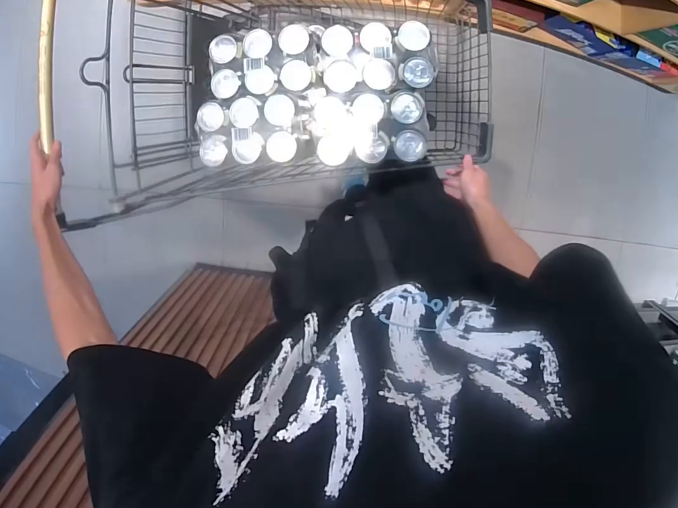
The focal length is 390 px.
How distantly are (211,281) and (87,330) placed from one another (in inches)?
36.96

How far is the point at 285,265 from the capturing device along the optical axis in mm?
597

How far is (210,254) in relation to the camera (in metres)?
1.45

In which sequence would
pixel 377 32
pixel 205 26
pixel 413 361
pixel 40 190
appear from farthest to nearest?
pixel 205 26 → pixel 377 32 → pixel 40 190 → pixel 413 361

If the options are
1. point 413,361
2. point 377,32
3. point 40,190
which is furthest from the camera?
point 377,32

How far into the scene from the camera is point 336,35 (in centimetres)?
58.3

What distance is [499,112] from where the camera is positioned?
126.1 cm

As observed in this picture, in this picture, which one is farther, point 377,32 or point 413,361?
point 377,32

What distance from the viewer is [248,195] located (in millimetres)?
1295

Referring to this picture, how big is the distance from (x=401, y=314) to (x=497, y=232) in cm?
26.2

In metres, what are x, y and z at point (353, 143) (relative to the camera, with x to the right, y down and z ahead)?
(0.025, -0.186, 0.636)

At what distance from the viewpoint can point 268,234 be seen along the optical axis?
4.592 feet

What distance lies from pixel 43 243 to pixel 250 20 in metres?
0.70

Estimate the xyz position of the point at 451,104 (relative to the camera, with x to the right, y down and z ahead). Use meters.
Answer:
(0.273, -0.362, 0.868)

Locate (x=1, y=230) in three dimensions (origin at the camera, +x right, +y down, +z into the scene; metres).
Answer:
(-1.602, -0.081, 1.315)

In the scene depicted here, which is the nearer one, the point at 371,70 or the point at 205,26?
the point at 371,70

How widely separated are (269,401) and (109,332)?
229 millimetres

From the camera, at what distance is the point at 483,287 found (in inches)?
16.59

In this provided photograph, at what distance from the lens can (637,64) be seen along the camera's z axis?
3.137 ft

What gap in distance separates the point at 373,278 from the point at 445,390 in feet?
0.72

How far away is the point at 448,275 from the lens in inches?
17.77

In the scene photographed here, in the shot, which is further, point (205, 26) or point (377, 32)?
point (205, 26)

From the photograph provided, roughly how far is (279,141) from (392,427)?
1.738ft
